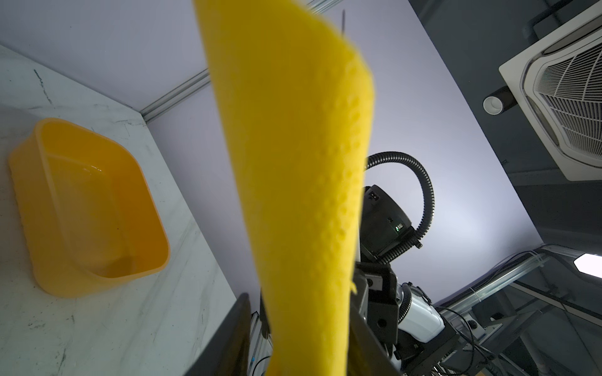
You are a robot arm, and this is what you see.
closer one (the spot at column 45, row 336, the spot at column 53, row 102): the spot at column 45, row 336
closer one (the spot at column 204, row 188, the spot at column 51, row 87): the spot at column 51, row 87
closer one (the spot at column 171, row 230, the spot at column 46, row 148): the spot at column 46, row 148
